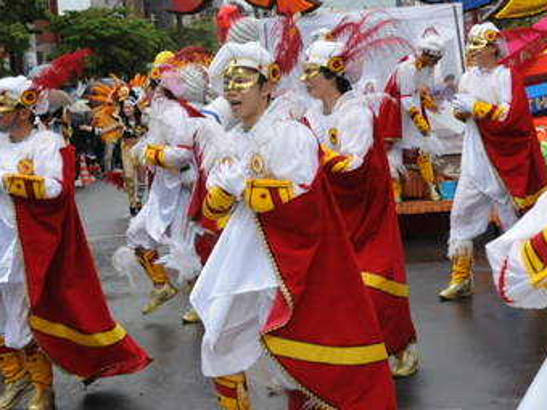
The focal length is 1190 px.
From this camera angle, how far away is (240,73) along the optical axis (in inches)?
222

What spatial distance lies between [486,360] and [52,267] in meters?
2.68

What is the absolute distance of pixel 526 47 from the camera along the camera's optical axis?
9608 millimetres

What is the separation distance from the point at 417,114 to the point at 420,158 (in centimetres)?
318

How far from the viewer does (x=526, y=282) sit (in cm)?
271

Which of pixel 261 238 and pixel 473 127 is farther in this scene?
pixel 473 127

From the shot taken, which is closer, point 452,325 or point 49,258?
point 49,258

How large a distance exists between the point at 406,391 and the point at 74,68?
311cm

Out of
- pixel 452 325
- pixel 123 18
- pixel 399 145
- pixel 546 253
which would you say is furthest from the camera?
pixel 123 18

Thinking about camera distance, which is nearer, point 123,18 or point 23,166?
point 23,166

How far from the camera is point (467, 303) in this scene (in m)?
9.29

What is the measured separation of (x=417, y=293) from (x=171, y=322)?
2042mm

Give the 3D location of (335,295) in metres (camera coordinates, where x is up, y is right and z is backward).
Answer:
(-0.41, 0.28, -5.45)

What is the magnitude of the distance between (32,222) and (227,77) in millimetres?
1826

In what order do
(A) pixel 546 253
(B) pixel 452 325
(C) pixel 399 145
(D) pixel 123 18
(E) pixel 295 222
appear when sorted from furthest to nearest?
(D) pixel 123 18 > (C) pixel 399 145 > (B) pixel 452 325 > (E) pixel 295 222 > (A) pixel 546 253

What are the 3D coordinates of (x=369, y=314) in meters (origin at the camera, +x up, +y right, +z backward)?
(-0.51, 0.44, -5.51)

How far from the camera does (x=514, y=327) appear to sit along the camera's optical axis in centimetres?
822

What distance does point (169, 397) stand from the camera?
7111 mm

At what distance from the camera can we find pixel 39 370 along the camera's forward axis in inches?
280

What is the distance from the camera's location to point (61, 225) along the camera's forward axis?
6.90 meters

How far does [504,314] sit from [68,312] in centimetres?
340

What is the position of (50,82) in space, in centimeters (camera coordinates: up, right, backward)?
(77, -140, -765)

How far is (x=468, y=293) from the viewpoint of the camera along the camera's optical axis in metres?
9.56
